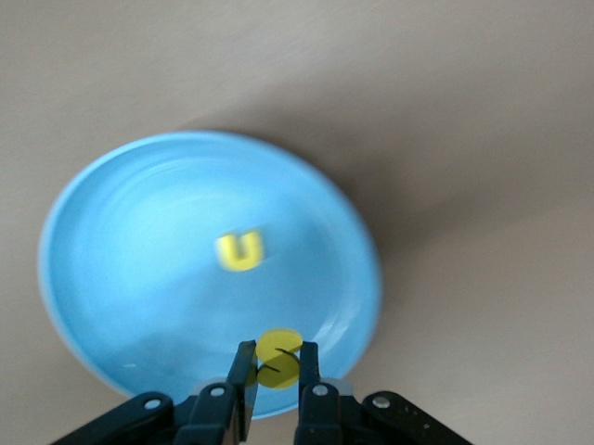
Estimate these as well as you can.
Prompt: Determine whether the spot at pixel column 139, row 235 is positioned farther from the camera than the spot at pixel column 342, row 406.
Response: Yes

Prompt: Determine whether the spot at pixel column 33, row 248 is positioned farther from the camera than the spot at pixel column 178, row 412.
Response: Yes

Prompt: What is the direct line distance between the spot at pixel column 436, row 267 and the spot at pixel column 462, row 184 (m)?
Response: 0.056 m

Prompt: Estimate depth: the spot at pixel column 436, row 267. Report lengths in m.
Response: 0.236 m

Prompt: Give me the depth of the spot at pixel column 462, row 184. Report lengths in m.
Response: 0.216 m

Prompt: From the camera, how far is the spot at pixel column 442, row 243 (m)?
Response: 0.230 m

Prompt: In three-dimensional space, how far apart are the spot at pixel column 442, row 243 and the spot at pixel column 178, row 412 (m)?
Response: 0.181 m

